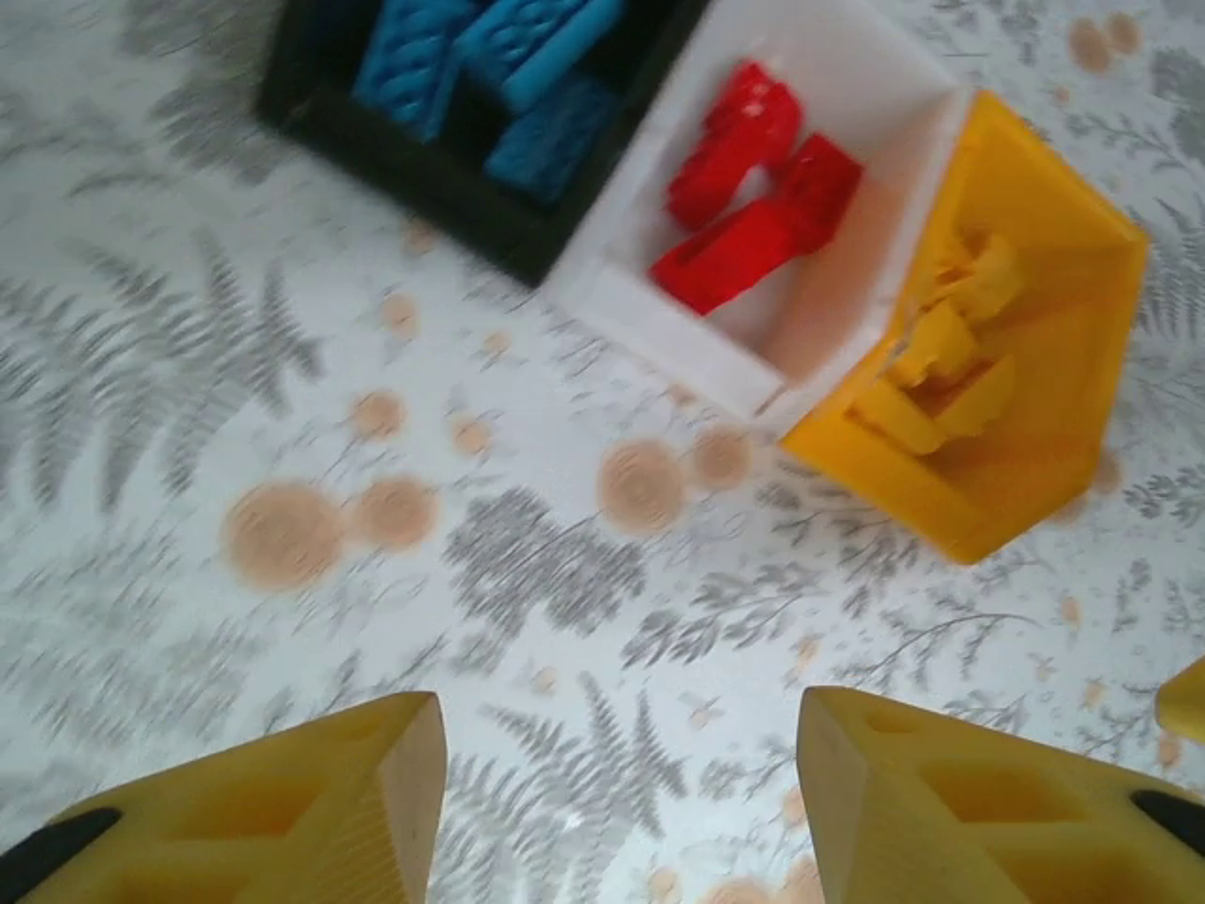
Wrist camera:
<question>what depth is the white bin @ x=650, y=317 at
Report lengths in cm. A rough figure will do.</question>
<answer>29 centimeters</answer>
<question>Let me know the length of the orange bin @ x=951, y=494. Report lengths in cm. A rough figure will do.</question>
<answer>18 centimeters</answer>
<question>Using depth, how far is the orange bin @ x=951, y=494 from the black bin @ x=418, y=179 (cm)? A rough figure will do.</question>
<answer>26 centimeters</answer>
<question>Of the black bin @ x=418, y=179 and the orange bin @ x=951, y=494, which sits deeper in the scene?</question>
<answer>the orange bin</answer>
